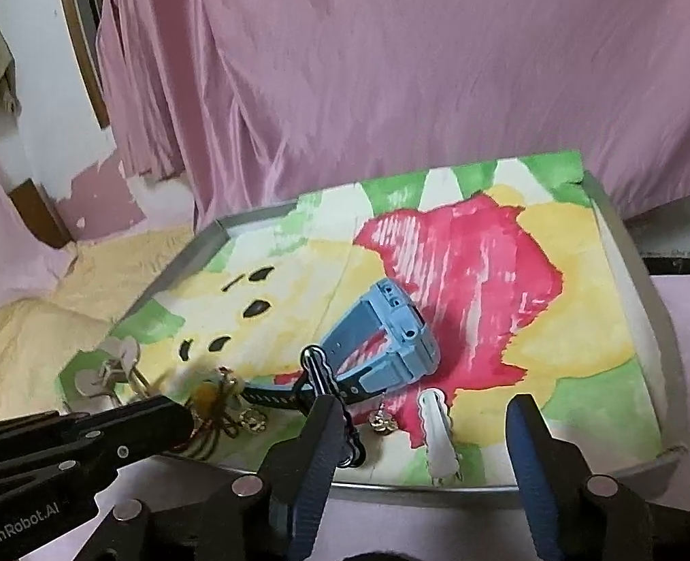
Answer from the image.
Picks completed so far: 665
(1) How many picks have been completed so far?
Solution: 665 picks have been completed so far.
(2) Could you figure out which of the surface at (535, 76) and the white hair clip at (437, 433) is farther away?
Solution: surface at (535, 76)
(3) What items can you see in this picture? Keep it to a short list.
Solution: Painted tray, blue watch, black clip, white clip, small trinkets, pink cloth, gripper.
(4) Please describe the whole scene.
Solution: A shallow tray lined with a painting in red, yellow and green sits in front of a draped pink cloth. A light blue watch, a black clip, a white clip and some small trinkets lie in it. Black robot parts reach in from the bottom of the view.
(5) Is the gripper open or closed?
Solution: The gripper is open.
